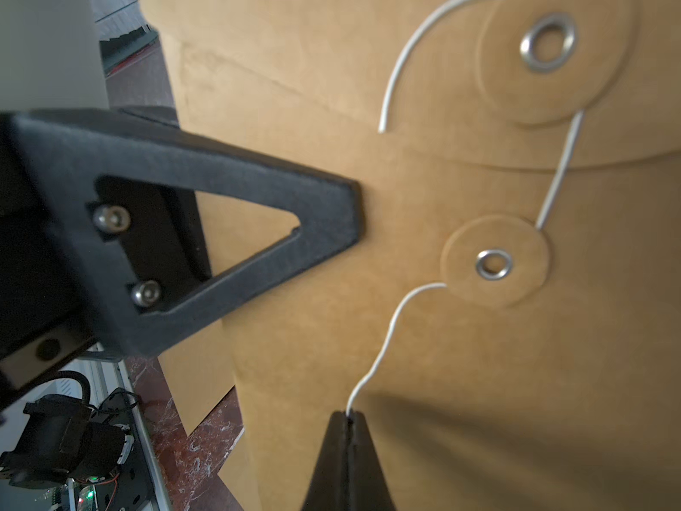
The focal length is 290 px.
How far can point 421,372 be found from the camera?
91 mm

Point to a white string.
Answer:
(388, 338)

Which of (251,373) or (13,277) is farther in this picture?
(251,373)

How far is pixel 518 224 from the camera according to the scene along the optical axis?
66mm

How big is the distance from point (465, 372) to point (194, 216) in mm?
96

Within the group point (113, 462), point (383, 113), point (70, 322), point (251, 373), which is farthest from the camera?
point (113, 462)

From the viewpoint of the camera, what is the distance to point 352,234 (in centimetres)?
7.3

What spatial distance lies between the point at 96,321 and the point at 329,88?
0.093 m

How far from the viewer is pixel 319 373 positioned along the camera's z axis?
10.3 centimetres

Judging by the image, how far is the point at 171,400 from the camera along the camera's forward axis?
0.468 m

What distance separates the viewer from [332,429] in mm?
83

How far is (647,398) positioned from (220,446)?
1.505 ft

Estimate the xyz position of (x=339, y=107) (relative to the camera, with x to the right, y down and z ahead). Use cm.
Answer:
(0.0, -3.2, 6.7)

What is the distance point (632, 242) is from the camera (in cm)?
6.1

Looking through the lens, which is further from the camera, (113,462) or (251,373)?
(113,462)

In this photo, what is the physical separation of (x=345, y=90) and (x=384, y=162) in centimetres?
1.7

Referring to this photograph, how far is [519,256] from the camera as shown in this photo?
0.069 m

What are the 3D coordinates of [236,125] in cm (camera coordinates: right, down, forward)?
(-2.7, -3.1, 7.5)
